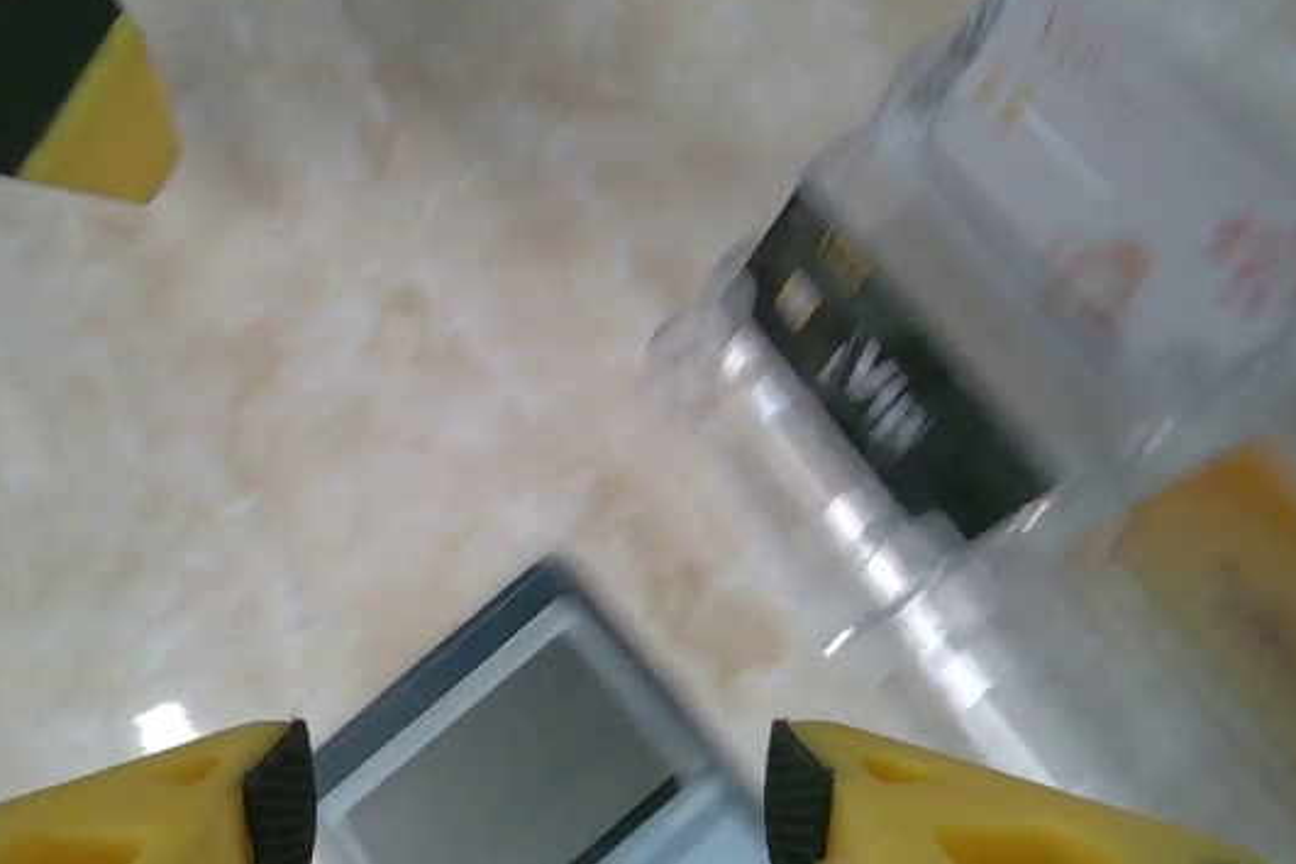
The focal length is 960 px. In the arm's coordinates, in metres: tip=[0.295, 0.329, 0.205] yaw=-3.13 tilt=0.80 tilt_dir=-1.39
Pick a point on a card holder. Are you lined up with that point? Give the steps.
Card holder: pixel (513, 787)
Spot straight below the gripper: (647, 752)
Gap right in the picture ~ -0.037 m
Gap up in the picture ~ -0.009 m
Picture right, in the arm's axes = (cos(yaw), sin(yaw)) = (cos(-3.13), sin(-3.13)) = (-1.000, -0.012)
Picture up, in the arm's axes = (-sin(yaw), cos(yaw)) = (0.012, -1.000)
Move = gap right * picture right + gap up * picture up = -0.037 * (-1.000, -0.012) + (-0.009) * (0.012, -1.000) = (0.037, 0.009) m
Goal = tip + move = (0.295, 0.329) + (0.037, 0.009) = (0.332, 0.338) m
Length of the move = sqrt(0.037**2 + 0.009**2) = 0.038 m
Lined up (within 0.02 m)? 0.038 >= 0.02, so no
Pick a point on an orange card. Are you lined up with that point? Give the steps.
Orange card: pixel (1221, 518)
Spot straight below the gripper: (647, 752)
Gap right in the picture ~ 0.122 m
Gap up in the picture ~ 0.045 m
Picture right, in the arm's axes = (cos(yaw), sin(yaw)) = (cos(-3.13), sin(-3.13)) = (-1.000, -0.012)
Picture up, in the arm's axes = (-sin(yaw), cos(yaw)) = (0.012, -1.000)
Move = gap right * picture right + gap up * picture up = 0.122 * (-1.000, -0.012) + 0.045 * (0.012, -1.000) = (-0.121, -0.046) m
Goal = tip + move = (0.295, 0.329) + (-0.121, -0.046) = (0.174, 0.283) m
Length of the move = sqrt((-0.121)**2 + (-0.046)**2) = 0.129 m
Lined up (within 0.02 m)? 0.129 >= 0.02, so no
